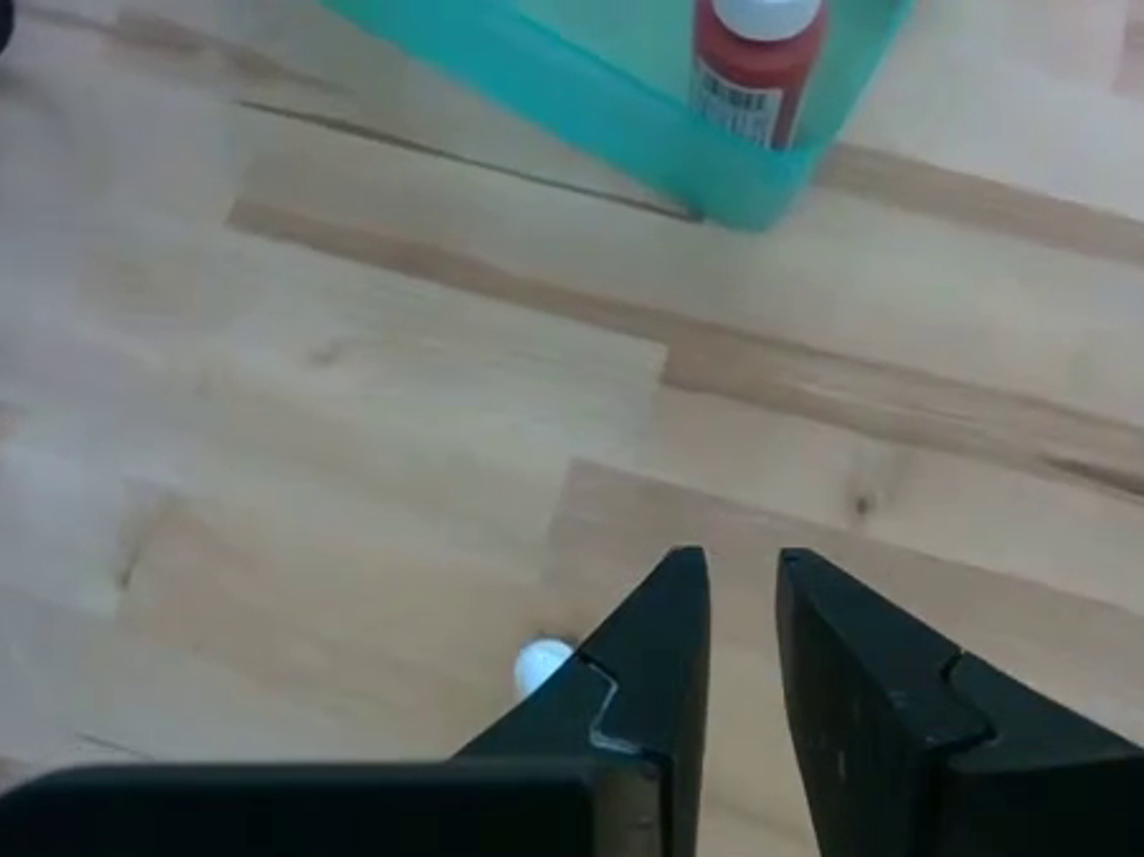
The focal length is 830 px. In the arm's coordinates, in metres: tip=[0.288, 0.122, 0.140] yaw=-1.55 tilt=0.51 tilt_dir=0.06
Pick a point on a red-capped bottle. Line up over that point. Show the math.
Red-capped bottle: pixel (757, 62)
Where the gripper would land: (726, 587)
Gap right in the image ≈ 0.007 m
Gap up in the image ≈ 0.129 m
Image right, in the arm's axes = (cos(yaw), sin(yaw)) = (cos(-1.55), sin(-1.55)) = (0.021, -1.000)
Image up, in the arm's axes = (-sin(yaw), cos(yaw)) = (1.000, 0.021)
Move = gap right × image right + gap up × image up = 0.007 × (0.021, -1.000) + 0.129 × (1.000, 0.021) = (0.129, -0.004) m
Target = tip + move = (0.288, 0.122) + (0.129, -0.004) = (0.417, 0.118) m
Distance to move = √(0.129² + (-0.004)²) = 0.129 m
Lined up before the move (within 0.02 m)? 0.129 ≥ 0.02, so no
